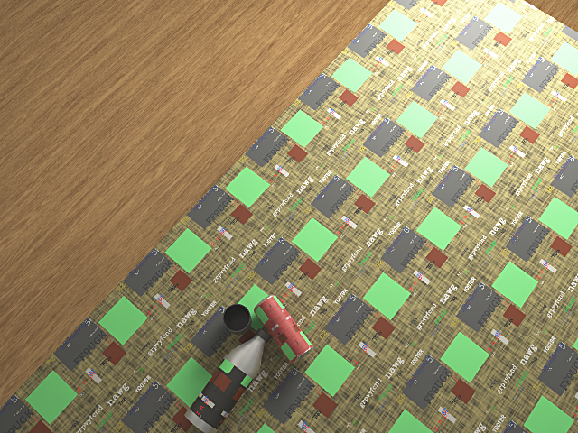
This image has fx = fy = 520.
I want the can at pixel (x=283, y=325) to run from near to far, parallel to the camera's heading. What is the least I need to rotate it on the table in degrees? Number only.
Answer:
38
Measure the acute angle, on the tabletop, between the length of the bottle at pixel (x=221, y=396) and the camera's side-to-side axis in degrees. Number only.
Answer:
55
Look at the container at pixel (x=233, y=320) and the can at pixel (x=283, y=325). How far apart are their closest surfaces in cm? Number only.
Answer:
1
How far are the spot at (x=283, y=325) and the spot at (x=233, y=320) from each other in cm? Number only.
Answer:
11
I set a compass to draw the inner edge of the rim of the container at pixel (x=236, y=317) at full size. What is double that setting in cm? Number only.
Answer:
5
